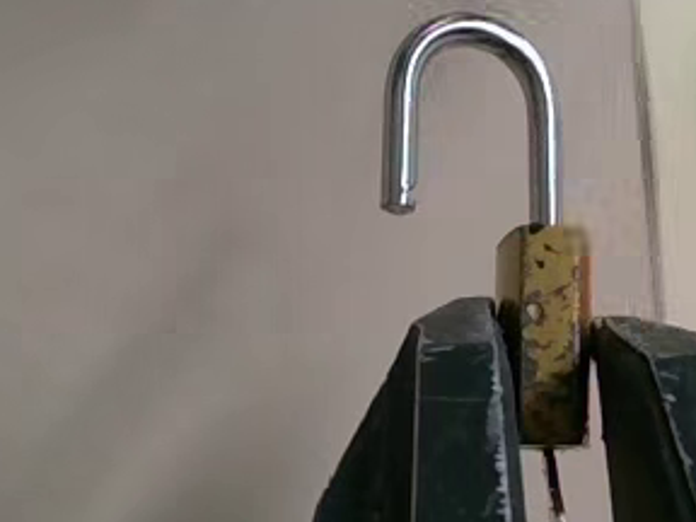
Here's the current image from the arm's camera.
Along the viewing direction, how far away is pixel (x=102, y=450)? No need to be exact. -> 135 mm
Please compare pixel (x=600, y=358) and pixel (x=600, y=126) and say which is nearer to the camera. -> pixel (x=600, y=358)
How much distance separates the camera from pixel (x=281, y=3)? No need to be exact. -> 186 mm
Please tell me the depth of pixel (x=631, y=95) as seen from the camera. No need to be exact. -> 296 mm
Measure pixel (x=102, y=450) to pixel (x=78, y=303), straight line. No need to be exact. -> 21 mm
